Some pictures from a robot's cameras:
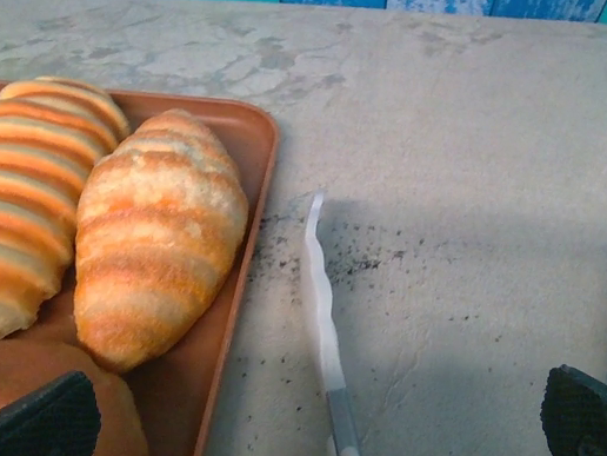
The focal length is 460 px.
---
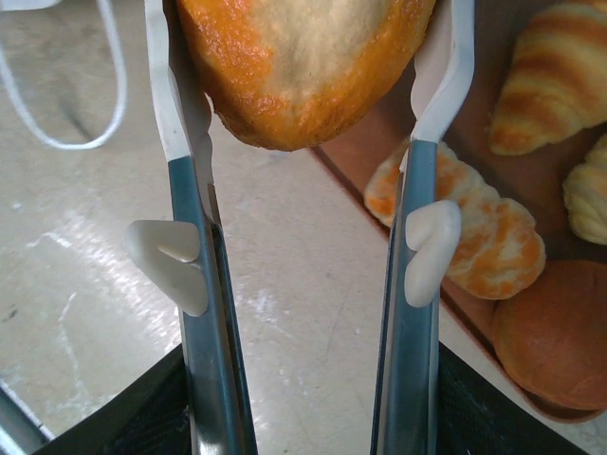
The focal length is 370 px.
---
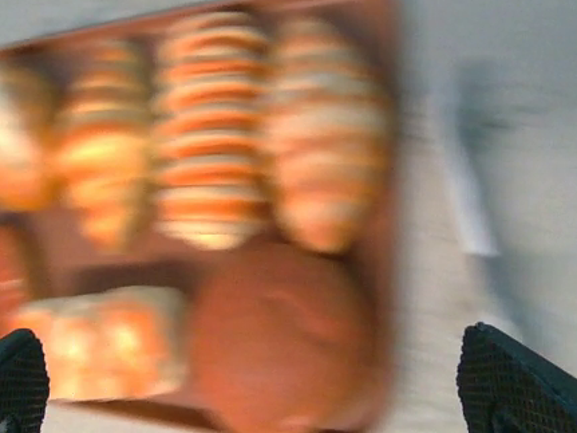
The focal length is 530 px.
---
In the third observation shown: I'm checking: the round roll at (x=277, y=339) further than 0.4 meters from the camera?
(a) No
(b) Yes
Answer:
(a)
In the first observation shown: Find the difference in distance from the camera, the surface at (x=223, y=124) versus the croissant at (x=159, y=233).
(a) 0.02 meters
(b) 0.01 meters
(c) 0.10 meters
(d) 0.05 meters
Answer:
(c)
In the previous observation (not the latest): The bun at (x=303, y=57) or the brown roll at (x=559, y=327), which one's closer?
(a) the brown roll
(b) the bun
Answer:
(b)
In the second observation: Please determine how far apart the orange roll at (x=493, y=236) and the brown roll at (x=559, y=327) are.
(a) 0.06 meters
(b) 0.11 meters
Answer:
(a)
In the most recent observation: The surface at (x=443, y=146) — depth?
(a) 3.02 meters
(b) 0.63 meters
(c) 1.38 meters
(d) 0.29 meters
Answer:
(d)
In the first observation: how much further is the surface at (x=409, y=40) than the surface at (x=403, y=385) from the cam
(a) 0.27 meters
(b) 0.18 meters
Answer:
(b)
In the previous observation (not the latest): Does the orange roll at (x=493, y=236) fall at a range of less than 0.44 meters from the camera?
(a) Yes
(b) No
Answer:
(a)
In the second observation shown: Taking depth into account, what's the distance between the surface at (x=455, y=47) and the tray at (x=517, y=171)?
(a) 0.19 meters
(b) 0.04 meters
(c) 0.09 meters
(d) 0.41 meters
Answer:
(a)
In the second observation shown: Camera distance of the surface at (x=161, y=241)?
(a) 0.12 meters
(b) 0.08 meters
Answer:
(b)
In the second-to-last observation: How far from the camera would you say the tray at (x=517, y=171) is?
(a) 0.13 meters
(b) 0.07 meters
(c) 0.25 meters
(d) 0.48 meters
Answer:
(c)
